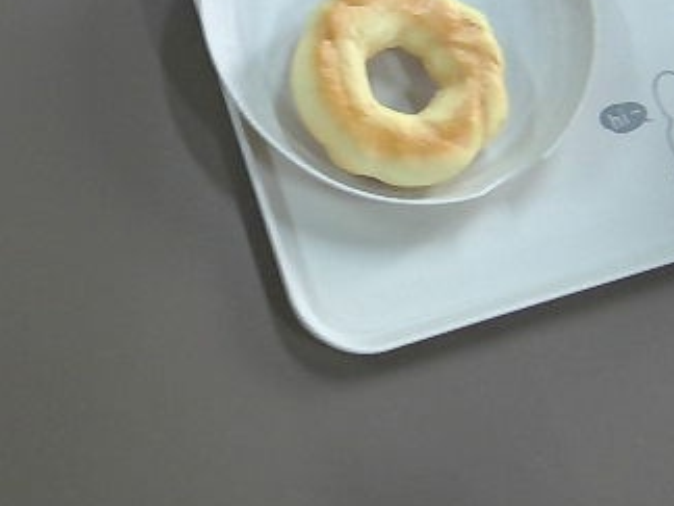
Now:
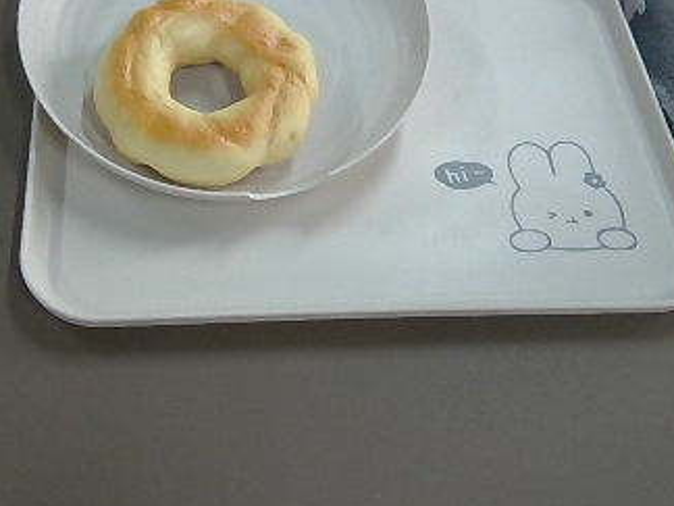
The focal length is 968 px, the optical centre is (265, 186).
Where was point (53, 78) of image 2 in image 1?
[244, 93]
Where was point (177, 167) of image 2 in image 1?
[405, 176]
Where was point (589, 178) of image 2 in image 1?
out of view
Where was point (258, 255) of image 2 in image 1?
[484, 239]
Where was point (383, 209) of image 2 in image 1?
[570, 168]
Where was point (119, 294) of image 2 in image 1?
[382, 308]
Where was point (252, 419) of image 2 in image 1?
[530, 397]
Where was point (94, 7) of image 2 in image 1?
out of view
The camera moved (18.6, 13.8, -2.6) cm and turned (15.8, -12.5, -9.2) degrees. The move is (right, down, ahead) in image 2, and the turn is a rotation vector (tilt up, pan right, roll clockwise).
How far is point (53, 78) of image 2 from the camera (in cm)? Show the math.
In image 1: (244, 93)
Lens distortion: small
Corrected for the turn = (244, 93) rotated by (-15.8, 12.5, 9.2) degrees = (453, 378)
Disparity in x = 453 - 53 = 400 px
Pixels from centre = 453 - 265 = 188 px
Depth = (focal length * move right - pixels from centre * move ahead) / disparity = (968 * 18.6 - 188 * (-2.6)) / 400 = (18004.8 - (-488.8)) / 400 = 18493.6 / 400 = 46.2 cm
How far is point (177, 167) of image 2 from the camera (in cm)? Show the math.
In image 1: (405, 176)
Lens distortion: small
Corrected for the turn = (405, 176) rotated by (-15.8, 12.5, 9.2) degrees = (619, 500)
Disparity in x = 619 - 177 = 442 px
Pixels from centre = 619 - 265 = 354 px
Depth = (focal length * move right - pixels from centre * move ahead) / disparity = (968 * 18.6 - 354 * (-2.6)) / 442 = (18004.8 - (-920.4)) / 442 = 18925.2 / 442 = 42.8 cm
